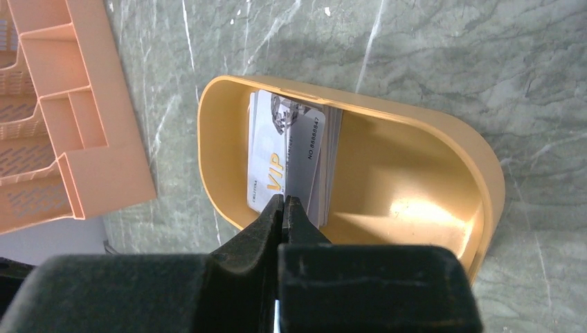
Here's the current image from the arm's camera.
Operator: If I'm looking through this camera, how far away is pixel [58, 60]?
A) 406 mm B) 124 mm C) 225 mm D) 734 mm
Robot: A
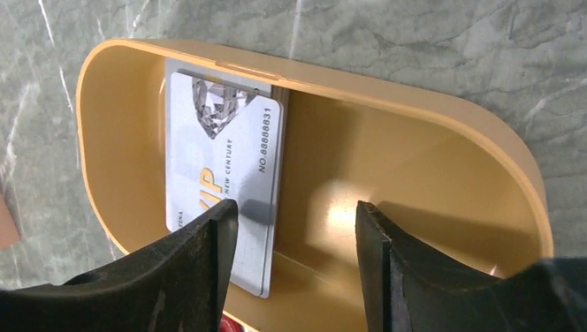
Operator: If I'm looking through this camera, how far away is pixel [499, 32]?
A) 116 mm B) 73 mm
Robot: A
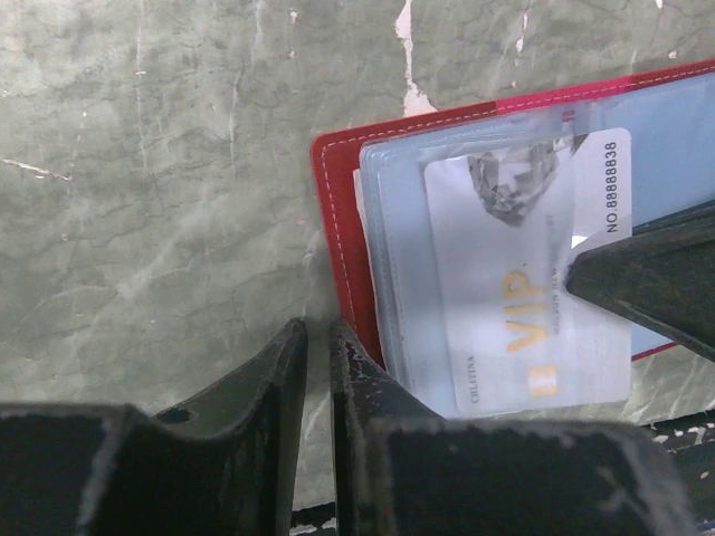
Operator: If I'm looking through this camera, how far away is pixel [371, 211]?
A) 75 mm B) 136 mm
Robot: B
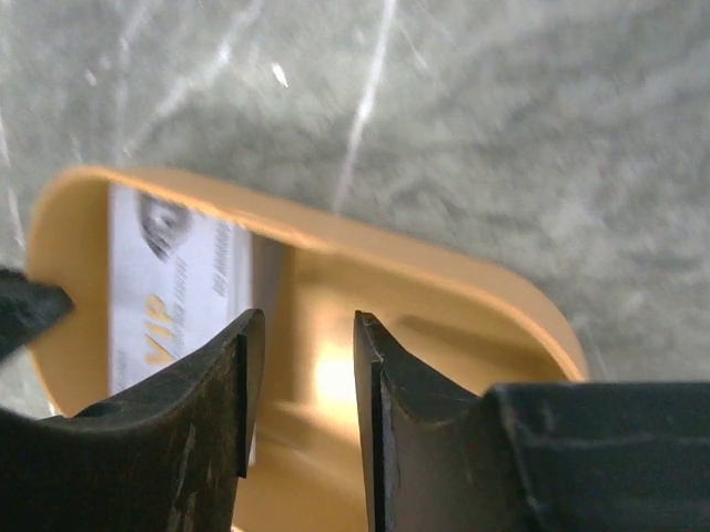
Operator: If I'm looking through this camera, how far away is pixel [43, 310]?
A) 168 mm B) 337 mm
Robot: A
